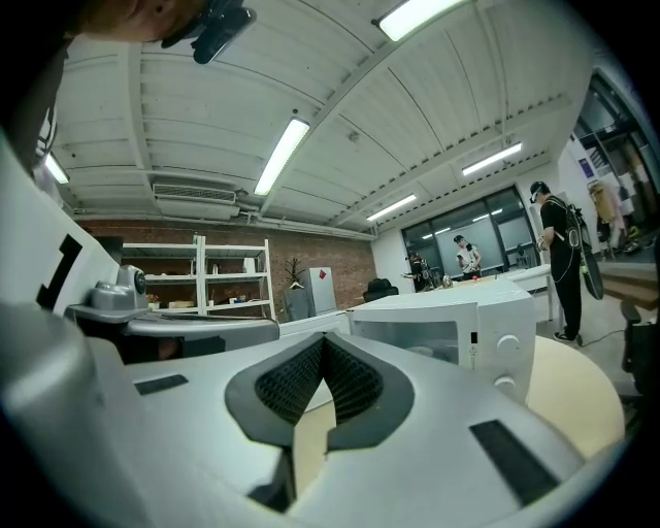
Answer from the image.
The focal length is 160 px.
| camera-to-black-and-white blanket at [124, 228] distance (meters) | Not in the image. |
